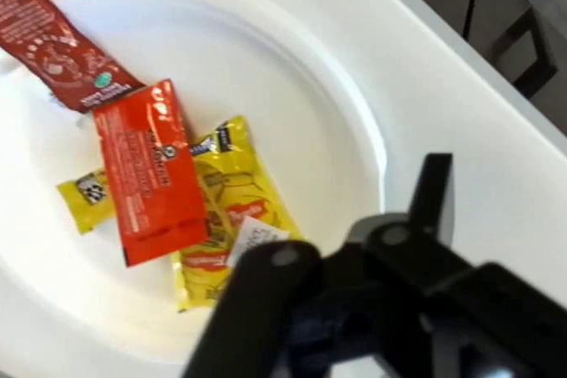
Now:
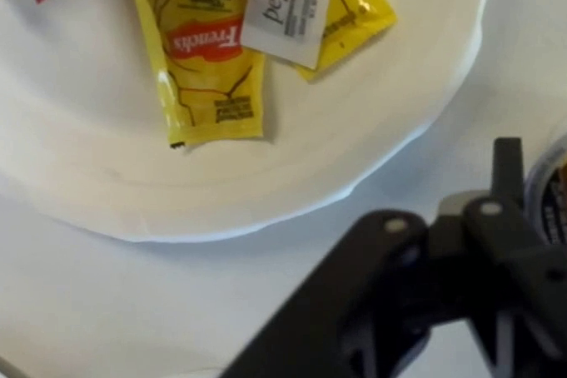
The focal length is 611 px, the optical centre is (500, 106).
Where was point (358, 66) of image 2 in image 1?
hidden
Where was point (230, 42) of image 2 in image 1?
[220, 263]
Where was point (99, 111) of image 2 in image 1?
[136, 285]
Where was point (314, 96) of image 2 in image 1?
hidden
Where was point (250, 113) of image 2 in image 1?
hidden
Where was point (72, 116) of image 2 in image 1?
[119, 286]
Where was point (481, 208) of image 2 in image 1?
on the gripper
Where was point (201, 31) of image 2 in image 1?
[204, 256]
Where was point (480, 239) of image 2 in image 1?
on the gripper
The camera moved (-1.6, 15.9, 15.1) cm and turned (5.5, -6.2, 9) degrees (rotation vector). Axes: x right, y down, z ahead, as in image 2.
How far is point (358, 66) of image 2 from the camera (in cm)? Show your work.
Match in image 1: hidden, so can't triangulate
Estimated depth ≈ 19.0 cm
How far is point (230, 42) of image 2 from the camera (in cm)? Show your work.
Match in image 1: (220, 263)
Lens distortion: small
Without the rotation = (220, 263) rotated by (-5.5, 6.2, -9) degrees = (321, 356)
Shift in y = 356 − 42 = 314 px
Pixels from centre = 356 − 106 = 250 px
Depth = (focal length × move down − pixels from centre × move ahead) / shift = (611 × 15.9 − 250 × 15.1) / 314 = (9714.9 − 3775) / 314 = 5939.9 / 314 = 18.9 cm
